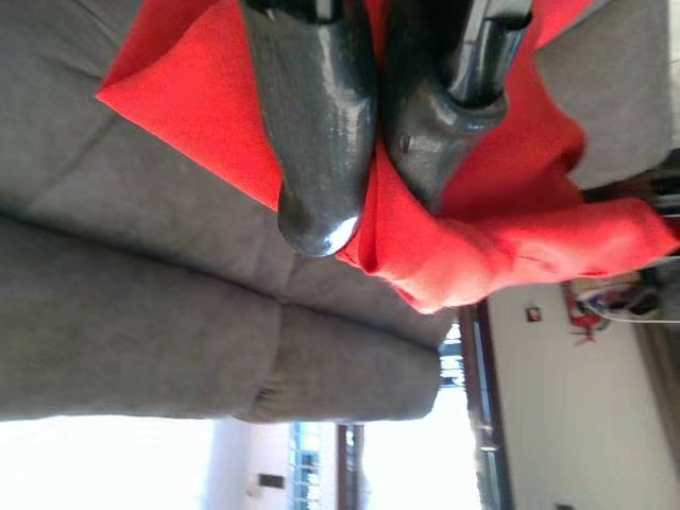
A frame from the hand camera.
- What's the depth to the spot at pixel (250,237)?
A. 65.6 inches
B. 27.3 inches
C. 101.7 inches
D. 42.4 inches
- B. 27.3 inches
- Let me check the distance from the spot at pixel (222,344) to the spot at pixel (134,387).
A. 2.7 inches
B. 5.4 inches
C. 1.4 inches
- B. 5.4 inches
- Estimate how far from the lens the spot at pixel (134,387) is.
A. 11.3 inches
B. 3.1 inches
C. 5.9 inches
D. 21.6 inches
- D. 21.6 inches
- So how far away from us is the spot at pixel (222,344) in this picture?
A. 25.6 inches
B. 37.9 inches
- A. 25.6 inches
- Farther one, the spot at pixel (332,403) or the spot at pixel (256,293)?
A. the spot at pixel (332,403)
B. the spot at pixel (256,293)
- A. the spot at pixel (332,403)
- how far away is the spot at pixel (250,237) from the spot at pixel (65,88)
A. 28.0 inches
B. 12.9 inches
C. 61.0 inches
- B. 12.9 inches
